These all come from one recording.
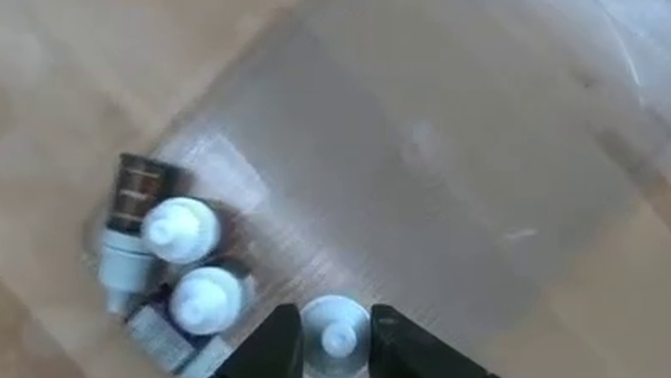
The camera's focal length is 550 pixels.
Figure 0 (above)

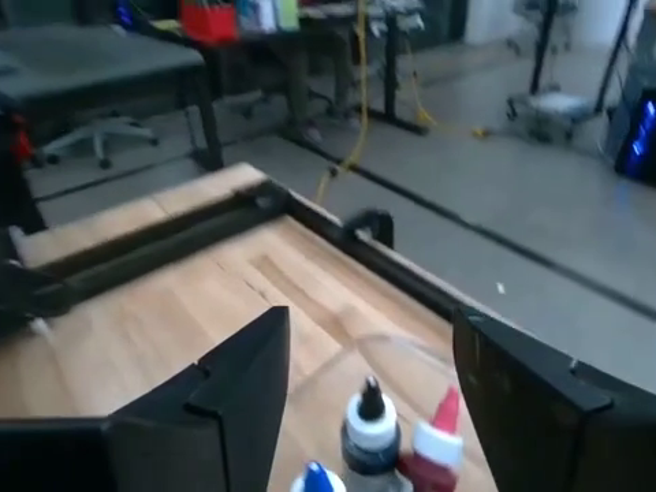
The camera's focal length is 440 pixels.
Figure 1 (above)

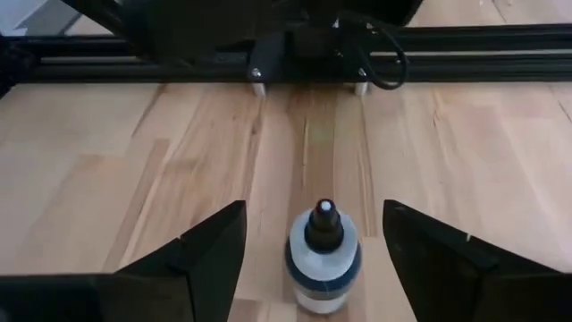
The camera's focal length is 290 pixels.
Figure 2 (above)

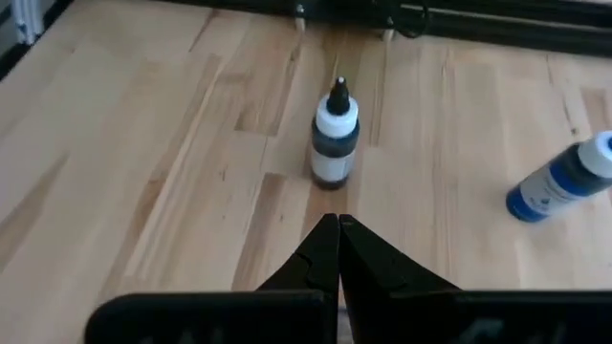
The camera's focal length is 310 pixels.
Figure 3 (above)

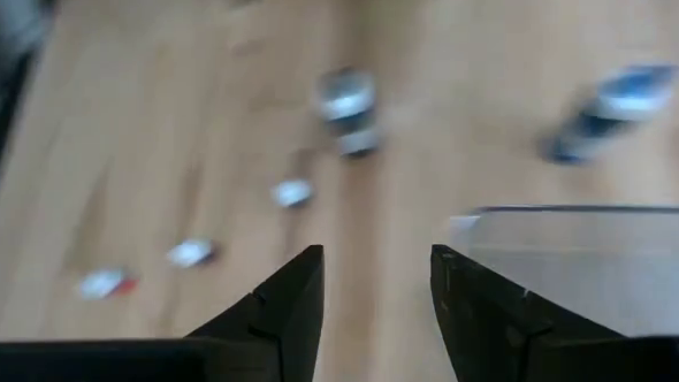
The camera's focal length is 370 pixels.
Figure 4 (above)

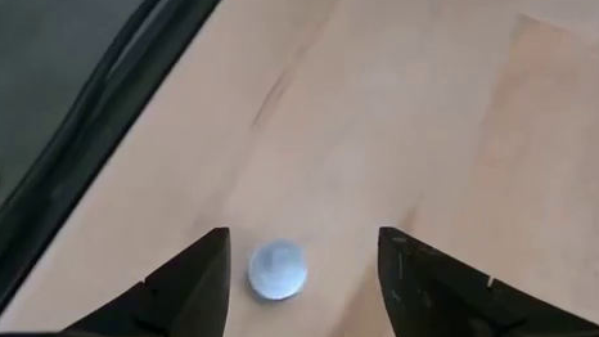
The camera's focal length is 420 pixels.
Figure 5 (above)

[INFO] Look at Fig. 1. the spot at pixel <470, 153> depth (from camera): 283 cm
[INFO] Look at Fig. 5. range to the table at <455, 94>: 20 cm
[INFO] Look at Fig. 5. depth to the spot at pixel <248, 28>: 20 cm
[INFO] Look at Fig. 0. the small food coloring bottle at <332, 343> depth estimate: 10 cm
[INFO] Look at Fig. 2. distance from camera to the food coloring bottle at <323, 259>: 11 cm
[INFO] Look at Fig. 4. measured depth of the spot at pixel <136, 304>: 33 cm
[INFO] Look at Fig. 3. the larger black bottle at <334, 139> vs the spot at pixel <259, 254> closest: the larger black bottle at <334, 139>
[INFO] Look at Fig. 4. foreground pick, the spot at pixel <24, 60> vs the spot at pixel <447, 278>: the spot at pixel <447, 278>
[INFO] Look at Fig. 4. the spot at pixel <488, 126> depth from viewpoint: 32 cm
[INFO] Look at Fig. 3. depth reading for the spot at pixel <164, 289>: 24 cm
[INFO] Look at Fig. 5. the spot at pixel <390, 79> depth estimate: 20 cm
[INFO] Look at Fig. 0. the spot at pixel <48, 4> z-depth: 18 cm
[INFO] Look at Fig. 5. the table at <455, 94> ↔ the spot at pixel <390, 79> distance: 3 cm
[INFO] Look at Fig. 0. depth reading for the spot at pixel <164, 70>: 18 cm
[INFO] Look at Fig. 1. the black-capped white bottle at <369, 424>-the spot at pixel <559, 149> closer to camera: the black-capped white bottle at <369, 424>
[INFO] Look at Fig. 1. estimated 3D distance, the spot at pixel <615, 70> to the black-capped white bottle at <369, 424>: 340 cm
